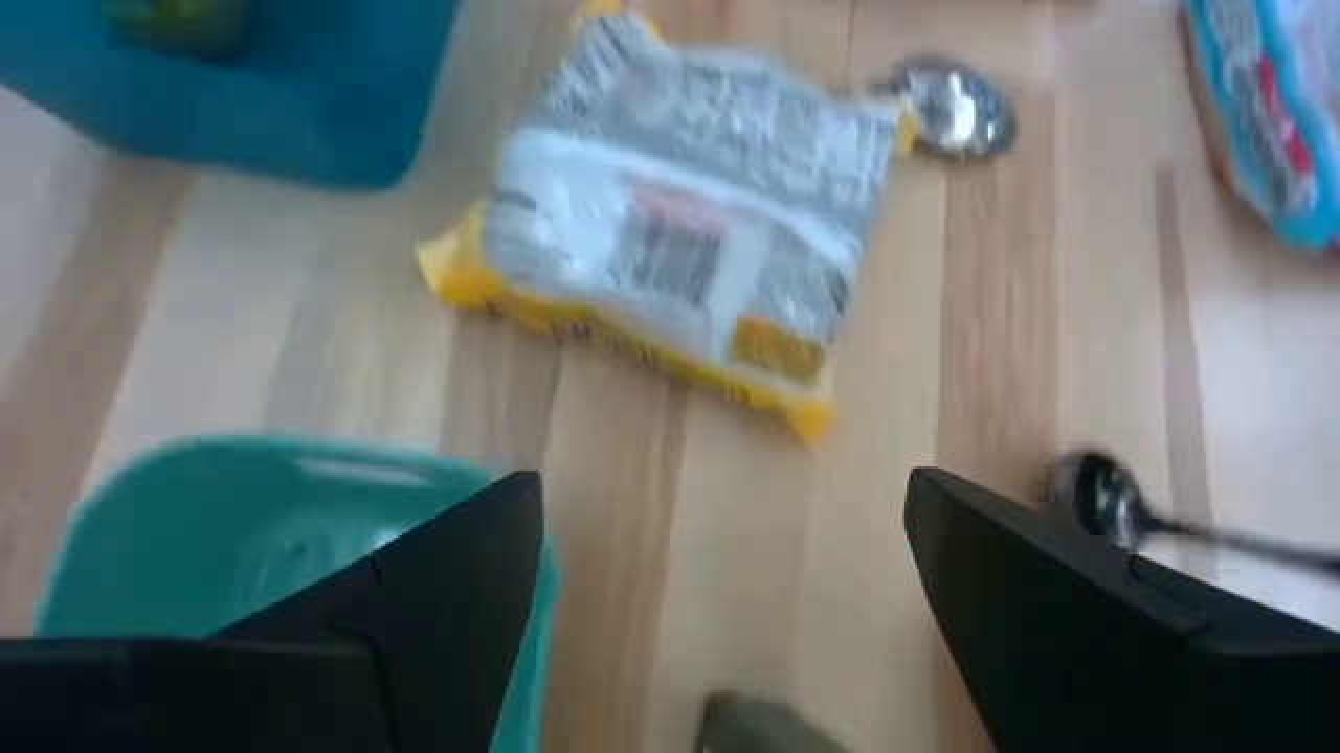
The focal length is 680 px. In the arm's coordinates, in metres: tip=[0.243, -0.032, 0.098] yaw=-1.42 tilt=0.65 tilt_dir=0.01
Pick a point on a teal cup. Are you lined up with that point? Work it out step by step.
Teal cup: at (233, 546)
Where the gripper would land, going straight down: (671, 545)
Error right in the image: about -0.124 m
Error up in the image: about -0.001 m
Image right, in the arm's axes = (cos(yaw), sin(yaw)) = (cos(-1.42), sin(-1.42)) = (0.150, -0.989)
Image up, in the arm's axes = (-sin(yaw), cos(yaw)) = (0.989, 0.150)
Move = error right * image right + error up * image up = -0.124 * (0.150, -0.989) + (-0.001) * (0.989, 0.150) = (-0.020, 0.122) m
Goal = tip + move = (0.243, -0.032) + (-0.020, 0.122) = (0.223, 0.090) m
Distance to move = sqrt((-0.020)^2 + 0.122^2) = 0.124 m
Lined up (within 0.02 m)? 0.124 >= 0.02, so no
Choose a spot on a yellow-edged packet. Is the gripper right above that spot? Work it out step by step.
Yellow-edged packet: at (681, 218)
Where the gripper would land, going straight down: (671, 545)
Error right in the image: about -0.002 m
Error up in the image: about 0.088 m
Image right, in the arm's axes = (cos(yaw), sin(yaw)) = (cos(-1.42), sin(-1.42)) = (0.150, -0.989)
Image up, in the arm's axes = (-sin(yaw), cos(yaw)) = (0.989, 0.150)
Move = error right * image right + error up * image up = -0.002 * (0.150, -0.989) + 0.088 * (0.989, 0.150) = (0.087, 0.015) m
Goal = tip + move = (0.243, -0.032) + (0.087, 0.015) = (0.330, -0.017) m
Distance to move = sqrt(0.087^2 + 0.015^2) = 0.088 m
Lined up (within 0.02 m)? 0.088 >= 0.02, so no
